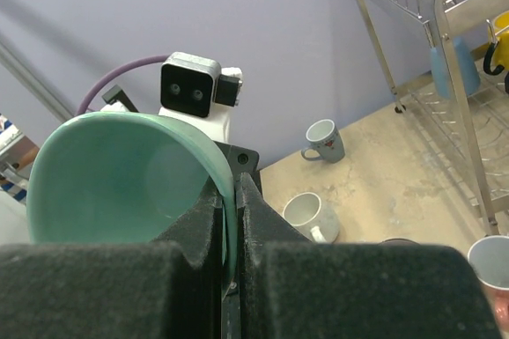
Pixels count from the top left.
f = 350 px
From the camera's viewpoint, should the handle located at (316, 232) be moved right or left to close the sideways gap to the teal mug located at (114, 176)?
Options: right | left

left

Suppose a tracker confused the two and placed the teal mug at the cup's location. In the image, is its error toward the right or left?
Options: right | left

right

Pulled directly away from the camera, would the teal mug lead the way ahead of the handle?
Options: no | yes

no

